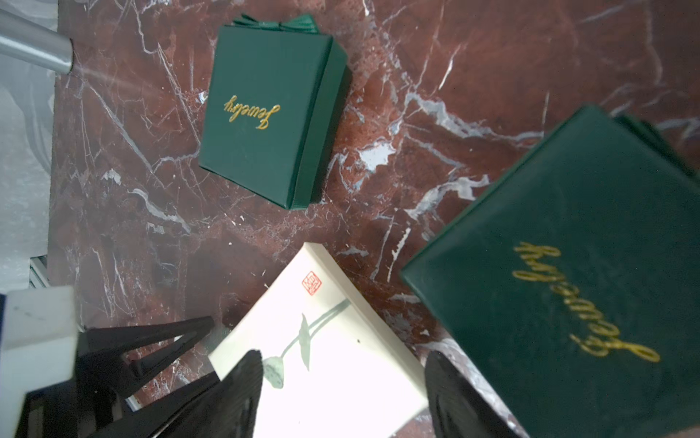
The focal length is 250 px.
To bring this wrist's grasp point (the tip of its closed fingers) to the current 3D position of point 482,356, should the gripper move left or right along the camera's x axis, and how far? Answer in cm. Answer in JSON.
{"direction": "right", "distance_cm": 5.3}

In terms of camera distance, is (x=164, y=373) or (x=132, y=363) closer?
(x=132, y=363)

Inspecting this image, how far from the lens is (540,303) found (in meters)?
0.084

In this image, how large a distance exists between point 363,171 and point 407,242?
48 millimetres

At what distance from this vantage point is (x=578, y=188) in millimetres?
79

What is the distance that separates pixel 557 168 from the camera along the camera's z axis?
0.266 ft

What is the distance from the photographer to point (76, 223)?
0.367 metres

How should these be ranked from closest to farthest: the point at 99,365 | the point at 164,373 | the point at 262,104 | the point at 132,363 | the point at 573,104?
the point at 573,104 → the point at 262,104 → the point at 99,365 → the point at 132,363 → the point at 164,373

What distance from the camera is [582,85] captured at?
105 millimetres

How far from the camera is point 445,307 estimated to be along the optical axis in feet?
0.325

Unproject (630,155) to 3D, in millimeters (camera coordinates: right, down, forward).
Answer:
(86, -18, 73)

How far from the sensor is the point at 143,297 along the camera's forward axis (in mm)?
284

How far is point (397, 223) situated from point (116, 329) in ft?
0.675

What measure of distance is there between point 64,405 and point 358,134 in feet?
0.721

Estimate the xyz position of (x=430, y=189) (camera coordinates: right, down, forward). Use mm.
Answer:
(48, -15, 135)

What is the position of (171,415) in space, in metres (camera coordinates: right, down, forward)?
(-0.103, 0.111, 0.150)

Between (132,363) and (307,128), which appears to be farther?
(132,363)

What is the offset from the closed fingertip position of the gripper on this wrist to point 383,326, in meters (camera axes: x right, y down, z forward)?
(0.020, -0.001, 0.028)

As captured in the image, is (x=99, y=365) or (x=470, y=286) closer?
(x=470, y=286)

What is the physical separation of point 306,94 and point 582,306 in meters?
0.137

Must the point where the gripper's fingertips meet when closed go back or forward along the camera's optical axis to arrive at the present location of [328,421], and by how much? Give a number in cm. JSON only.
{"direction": "forward", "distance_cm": 2.1}

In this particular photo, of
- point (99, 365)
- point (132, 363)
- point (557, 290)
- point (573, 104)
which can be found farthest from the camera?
point (132, 363)

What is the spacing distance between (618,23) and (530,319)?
116mm

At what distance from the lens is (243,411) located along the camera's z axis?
0.258 feet

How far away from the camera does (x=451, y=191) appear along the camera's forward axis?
130 millimetres

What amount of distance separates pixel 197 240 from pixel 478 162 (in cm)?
23.6

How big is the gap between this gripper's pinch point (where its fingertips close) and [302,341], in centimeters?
3.7
